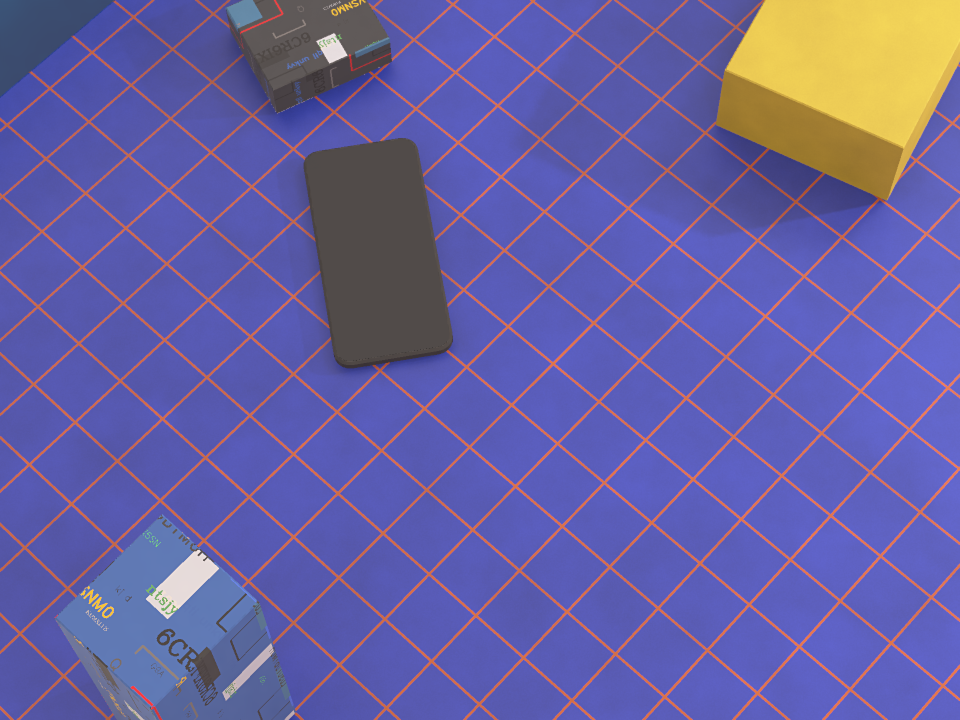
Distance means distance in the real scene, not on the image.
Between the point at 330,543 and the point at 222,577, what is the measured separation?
0.717 ft

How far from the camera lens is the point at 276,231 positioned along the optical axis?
136.6cm

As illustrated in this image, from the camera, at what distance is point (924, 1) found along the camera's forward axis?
4.438 ft

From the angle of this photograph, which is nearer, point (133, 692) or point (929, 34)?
point (133, 692)

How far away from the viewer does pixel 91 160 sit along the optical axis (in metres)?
1.390

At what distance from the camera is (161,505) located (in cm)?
129.0

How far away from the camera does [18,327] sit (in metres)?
1.341

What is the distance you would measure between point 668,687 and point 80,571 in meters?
0.348

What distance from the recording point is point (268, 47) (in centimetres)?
138.9

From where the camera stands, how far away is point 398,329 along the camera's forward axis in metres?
1.327

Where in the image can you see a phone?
[377, 253]

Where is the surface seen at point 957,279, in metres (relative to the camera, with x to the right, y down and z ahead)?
(0.295, -0.050, 1.345)

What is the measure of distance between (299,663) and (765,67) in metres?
0.458

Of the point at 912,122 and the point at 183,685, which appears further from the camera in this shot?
the point at 912,122

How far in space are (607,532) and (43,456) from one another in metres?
0.340

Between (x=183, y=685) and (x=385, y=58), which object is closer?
(x=183, y=685)

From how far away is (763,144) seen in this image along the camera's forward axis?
1.384m

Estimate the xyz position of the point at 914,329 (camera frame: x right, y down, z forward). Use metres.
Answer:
(0.266, -0.019, 1.331)
